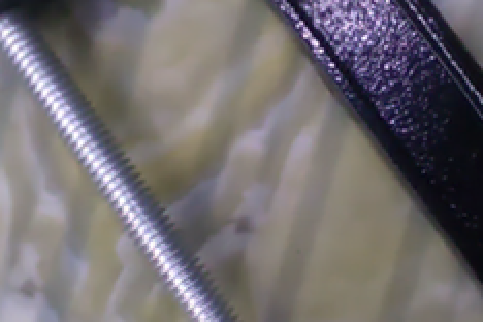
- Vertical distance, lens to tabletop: 333 millimeters
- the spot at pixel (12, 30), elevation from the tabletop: 23 millimeters
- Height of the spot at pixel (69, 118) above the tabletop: 24 millimeters
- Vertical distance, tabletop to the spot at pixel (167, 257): 25 millimeters
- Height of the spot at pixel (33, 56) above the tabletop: 23 millimeters
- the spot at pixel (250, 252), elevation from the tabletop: 0 millimeters
